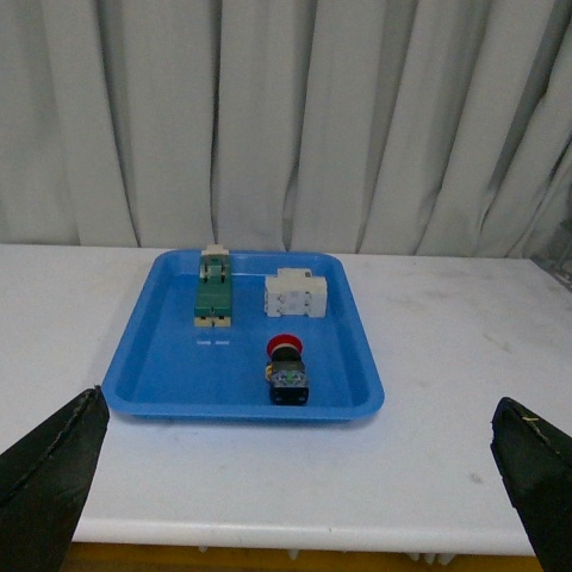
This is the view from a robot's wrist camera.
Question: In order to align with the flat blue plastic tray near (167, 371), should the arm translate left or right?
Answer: Left

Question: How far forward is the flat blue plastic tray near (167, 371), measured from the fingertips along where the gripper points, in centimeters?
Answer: Approx. 32.6 centimeters

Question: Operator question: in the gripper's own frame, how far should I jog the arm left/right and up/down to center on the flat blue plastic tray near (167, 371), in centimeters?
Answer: 9.6 centimeters left, 26.1 centimeters down

